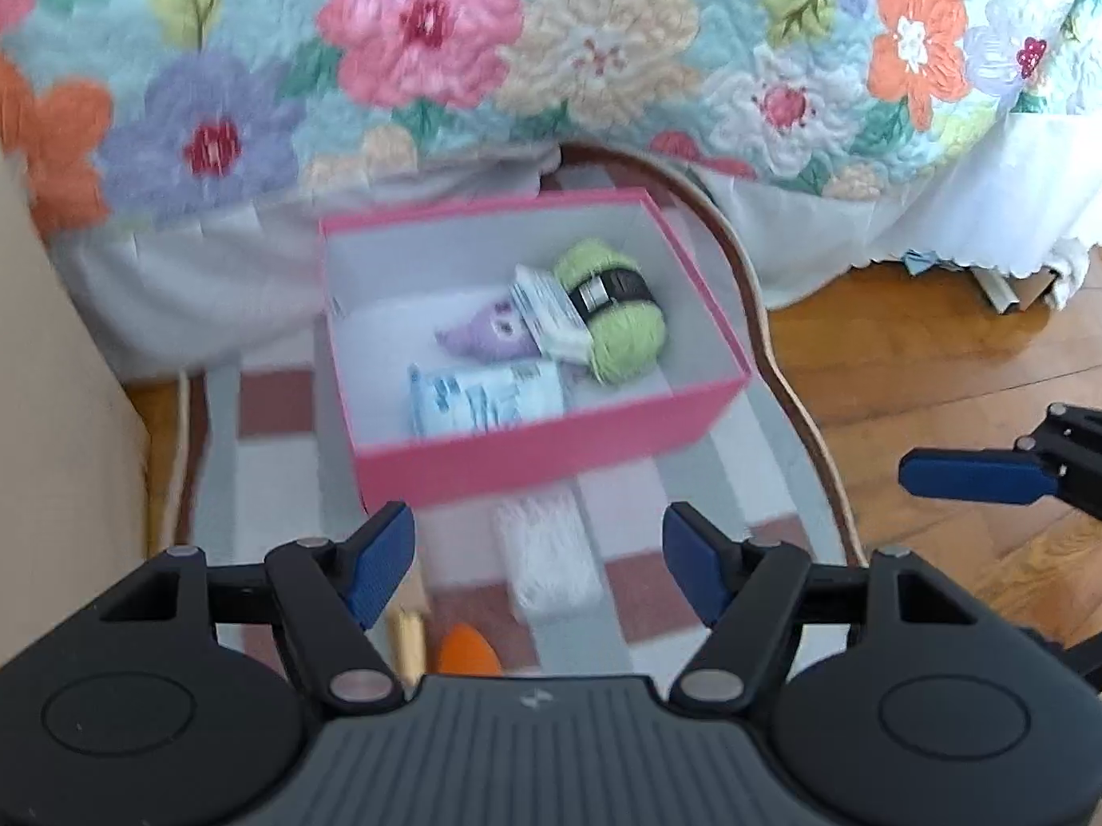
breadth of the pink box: 31.7 cm
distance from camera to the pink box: 50.6 cm
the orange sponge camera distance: 34.1 cm
